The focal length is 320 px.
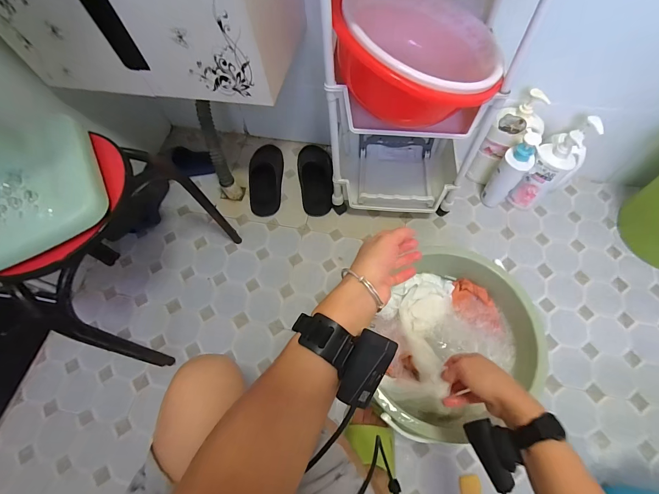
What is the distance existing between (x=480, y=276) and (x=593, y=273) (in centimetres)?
38.3

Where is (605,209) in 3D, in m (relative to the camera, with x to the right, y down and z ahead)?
(0.814, -0.109, 0.919)

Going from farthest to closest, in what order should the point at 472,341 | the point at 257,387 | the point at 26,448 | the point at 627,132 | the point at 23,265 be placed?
the point at 627,132 > the point at 26,448 > the point at 472,341 > the point at 23,265 > the point at 257,387

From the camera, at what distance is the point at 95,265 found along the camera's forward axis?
91.9cm

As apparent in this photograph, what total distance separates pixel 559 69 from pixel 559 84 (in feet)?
0.146

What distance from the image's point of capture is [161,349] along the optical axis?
84.0 cm

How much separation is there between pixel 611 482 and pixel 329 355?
80.7 cm

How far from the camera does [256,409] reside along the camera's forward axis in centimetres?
28.9

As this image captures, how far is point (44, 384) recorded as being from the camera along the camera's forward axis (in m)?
0.795

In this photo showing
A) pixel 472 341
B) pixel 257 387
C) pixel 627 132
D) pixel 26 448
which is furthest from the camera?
pixel 627 132

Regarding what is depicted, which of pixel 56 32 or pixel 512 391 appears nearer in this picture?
pixel 512 391

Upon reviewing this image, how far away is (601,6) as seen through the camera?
84.3cm

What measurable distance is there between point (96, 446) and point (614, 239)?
143.0 cm

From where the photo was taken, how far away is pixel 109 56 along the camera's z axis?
649mm

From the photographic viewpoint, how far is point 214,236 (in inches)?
38.29

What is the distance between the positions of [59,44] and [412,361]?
0.900m

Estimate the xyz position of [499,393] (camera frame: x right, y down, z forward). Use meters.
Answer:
(0.204, 0.176, 0.374)

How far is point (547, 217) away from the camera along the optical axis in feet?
3.060

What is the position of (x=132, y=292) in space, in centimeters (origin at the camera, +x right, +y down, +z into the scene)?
(-55.6, 12.9, 91.8)

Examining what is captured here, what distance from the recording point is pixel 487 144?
85.7 cm

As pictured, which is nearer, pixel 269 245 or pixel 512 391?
pixel 512 391

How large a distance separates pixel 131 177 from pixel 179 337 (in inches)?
18.17

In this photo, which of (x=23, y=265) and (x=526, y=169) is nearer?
(x=23, y=265)
